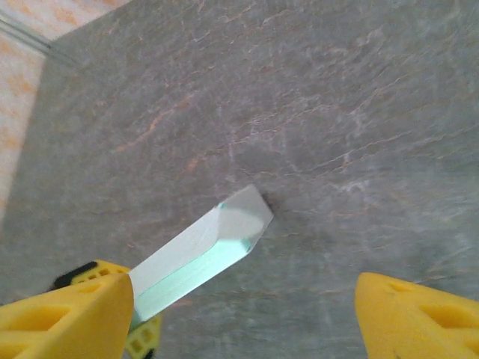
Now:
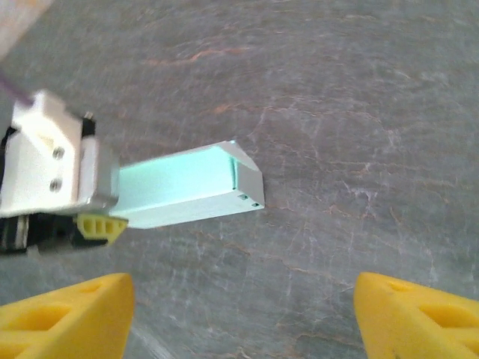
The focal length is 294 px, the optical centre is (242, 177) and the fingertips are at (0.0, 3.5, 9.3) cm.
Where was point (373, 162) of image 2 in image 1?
[351, 151]
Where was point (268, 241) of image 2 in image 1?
[287, 274]
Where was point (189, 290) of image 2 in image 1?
[237, 354]
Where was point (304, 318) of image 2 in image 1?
[355, 341]
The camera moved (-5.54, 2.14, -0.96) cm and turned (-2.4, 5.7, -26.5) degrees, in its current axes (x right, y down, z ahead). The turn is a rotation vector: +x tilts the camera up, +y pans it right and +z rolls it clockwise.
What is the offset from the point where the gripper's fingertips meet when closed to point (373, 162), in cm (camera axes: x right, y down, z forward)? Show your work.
In image 1: (351, 151)
Lens distortion: small
With the camera's turn undone = (351, 151) rotated by (2.4, -5.7, 26.5) degrees = (323, 183)
Shift in x = 323 − 373 = -50 px
Pixels from centre = 323 − 242 = 81 px
Depth = (focal length × move right − pixels from centre × move ahead) ÷ shift = (294 × (-5.54) − 81 × (-0.96)) ÷ (-50) = (-1628.76 − (-77.76)) ÷ (-50) = -1551 ÷ (-50) = 31.0 cm
Right of the camera ≈ 14.0 cm
Down from the camera ≈ -1.5 cm
Offset = (right, down, depth) − fingertips = (14.0, -1.5, 31.0) − (0.0, 3.5, 9.3) = (14.0, -5.0, 21.7) cm
Between the fingers? no
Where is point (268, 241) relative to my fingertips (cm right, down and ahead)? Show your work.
In image 1: (287, 274)
Lens distortion: small
With the camera's turn undone = (287, 274) rotated by (2.4, -5.7, 26.5) degrees = (214, 264)
Shift in x = 214 − 268 = -54 px
Pixels from centre = 214 − 242 = -28 px
Depth = (focal length × move right − pixels from centre × move ahead) ÷ shift = (294 × (-5.54) − (-28) × (-0.96)) ÷ (-54) = (-1628.76 − 26.88) ÷ (-54) = -1655.64 ÷ (-54) = 30.7 cm
Right of the camera = (x − centre x) × depth ÷ focal length = (268 − 242) × 30.7 ÷ 294 = 2.7 cm
Down from the camera = (y − centre y) × depth ÷ focal length = (241 − 177) × 30.7 ÷ 294 = 6.7 cm
Offset = (right, down, depth) − fingertips = (2.7, 6.7, 30.7) − (0.0, 3.5, 9.3) = (2.7, 3.2, 21.4) cm
Between the fingers? no
